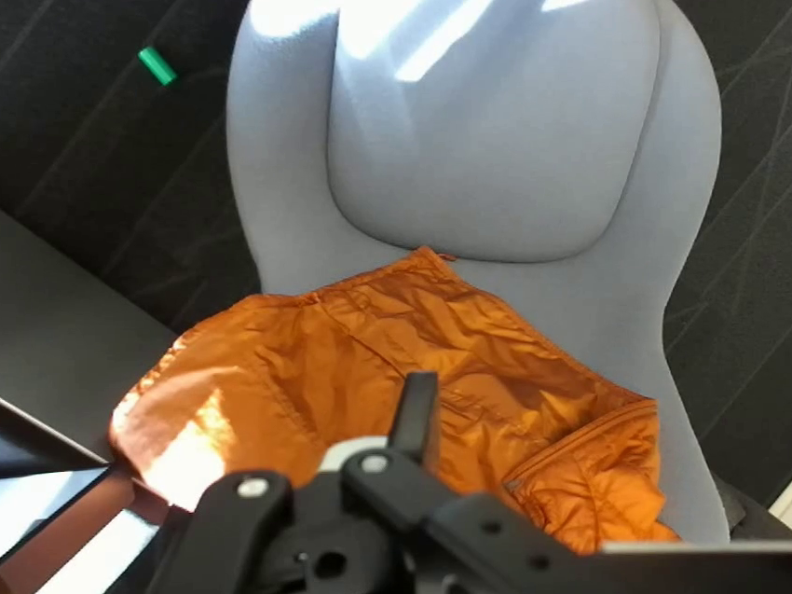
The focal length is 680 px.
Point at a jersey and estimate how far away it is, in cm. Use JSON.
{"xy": [456, 344], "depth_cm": 89.7}
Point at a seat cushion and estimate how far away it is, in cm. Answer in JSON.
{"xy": [494, 147], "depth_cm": 90.1}
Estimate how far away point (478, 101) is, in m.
0.858
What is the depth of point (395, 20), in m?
0.808
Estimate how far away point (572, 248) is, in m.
1.065
